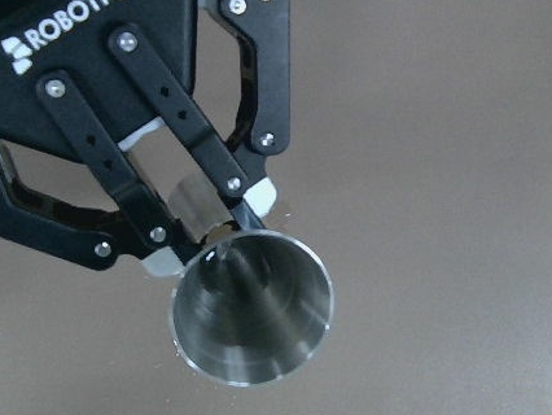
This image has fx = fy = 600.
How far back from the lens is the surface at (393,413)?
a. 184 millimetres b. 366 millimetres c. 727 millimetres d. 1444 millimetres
b.

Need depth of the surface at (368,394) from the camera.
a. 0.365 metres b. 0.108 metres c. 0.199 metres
a.

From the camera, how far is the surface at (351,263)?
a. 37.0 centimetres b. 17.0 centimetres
a.

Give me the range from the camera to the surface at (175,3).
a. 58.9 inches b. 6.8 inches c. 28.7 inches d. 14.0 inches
b.

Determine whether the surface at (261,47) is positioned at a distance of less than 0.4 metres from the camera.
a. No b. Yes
b.

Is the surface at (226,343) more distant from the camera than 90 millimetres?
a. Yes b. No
a.

